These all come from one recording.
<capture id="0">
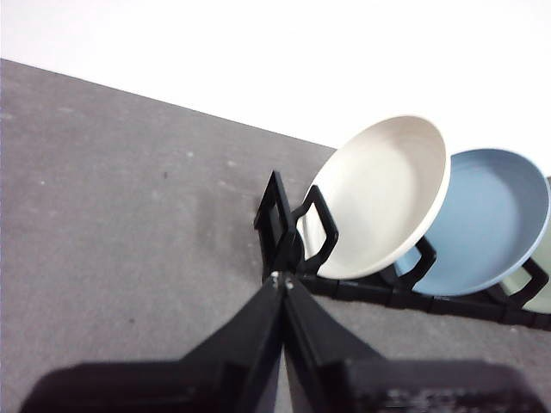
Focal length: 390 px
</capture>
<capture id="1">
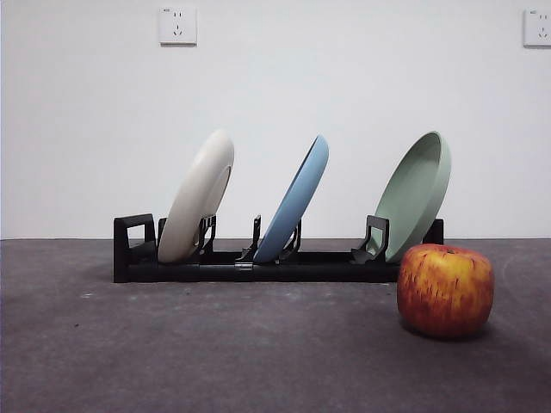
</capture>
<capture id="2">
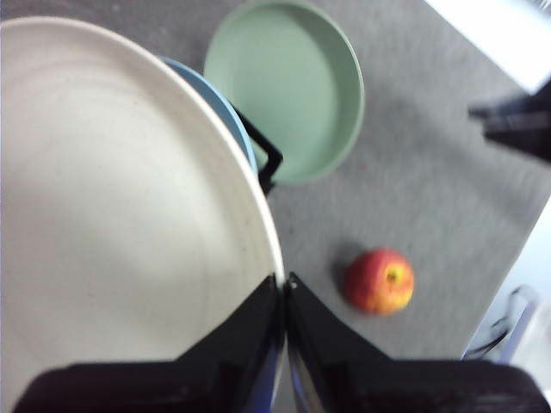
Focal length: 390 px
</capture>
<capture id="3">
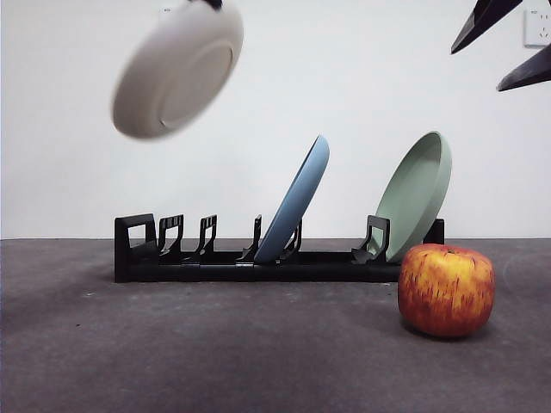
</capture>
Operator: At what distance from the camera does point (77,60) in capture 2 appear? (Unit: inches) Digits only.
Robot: 6.0
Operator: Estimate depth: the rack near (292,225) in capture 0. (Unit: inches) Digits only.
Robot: 14.7
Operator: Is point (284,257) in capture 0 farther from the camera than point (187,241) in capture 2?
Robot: Yes
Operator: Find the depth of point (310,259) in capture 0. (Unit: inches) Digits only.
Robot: 16.6
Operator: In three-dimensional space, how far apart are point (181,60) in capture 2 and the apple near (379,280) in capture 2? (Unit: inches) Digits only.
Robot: 15.4
